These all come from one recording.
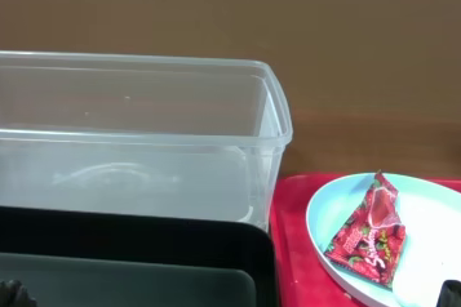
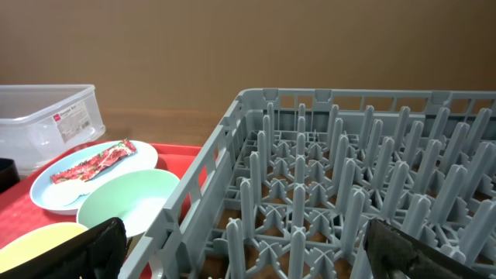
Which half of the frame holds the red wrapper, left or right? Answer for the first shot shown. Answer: right
